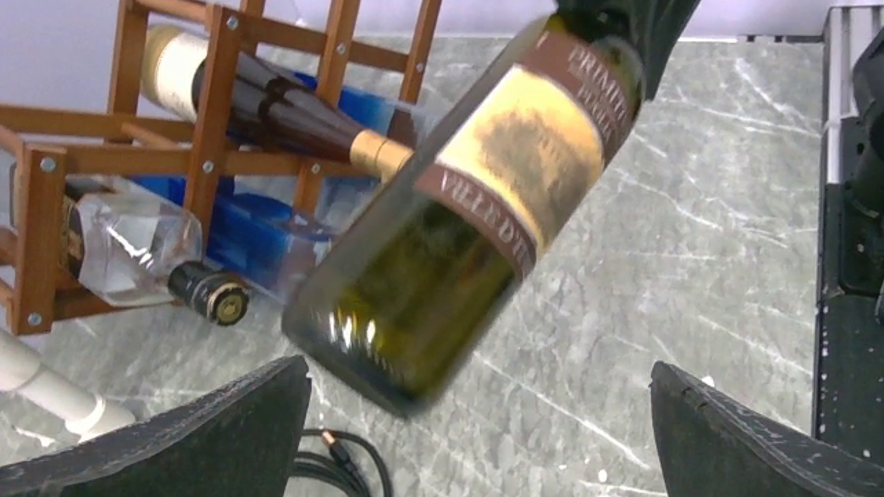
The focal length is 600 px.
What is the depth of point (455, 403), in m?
0.473
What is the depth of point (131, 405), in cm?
52.9
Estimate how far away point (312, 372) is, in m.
0.514
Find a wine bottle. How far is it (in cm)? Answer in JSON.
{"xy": [392, 311], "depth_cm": 22.1}
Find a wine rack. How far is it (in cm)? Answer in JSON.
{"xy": [99, 145], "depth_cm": 38.8}
